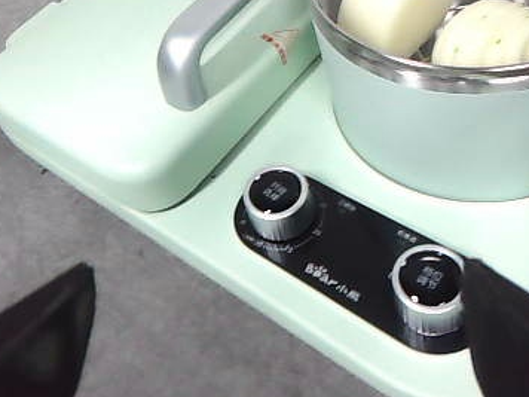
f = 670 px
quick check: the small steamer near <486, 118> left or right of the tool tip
The small steamer near <486, 118>? right.
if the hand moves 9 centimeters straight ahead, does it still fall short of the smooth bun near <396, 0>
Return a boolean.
true
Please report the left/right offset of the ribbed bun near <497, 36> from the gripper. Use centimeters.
That's 10.2 centimeters to the right.
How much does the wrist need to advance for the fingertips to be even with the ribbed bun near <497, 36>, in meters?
Estimated 0.199 meters.
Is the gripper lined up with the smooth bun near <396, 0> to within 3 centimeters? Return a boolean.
false
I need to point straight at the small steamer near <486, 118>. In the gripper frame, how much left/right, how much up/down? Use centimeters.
The gripper should go 8.7 centimeters to the right and 2.7 centimeters down.
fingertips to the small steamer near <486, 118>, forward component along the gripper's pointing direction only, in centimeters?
15.7 centimeters.
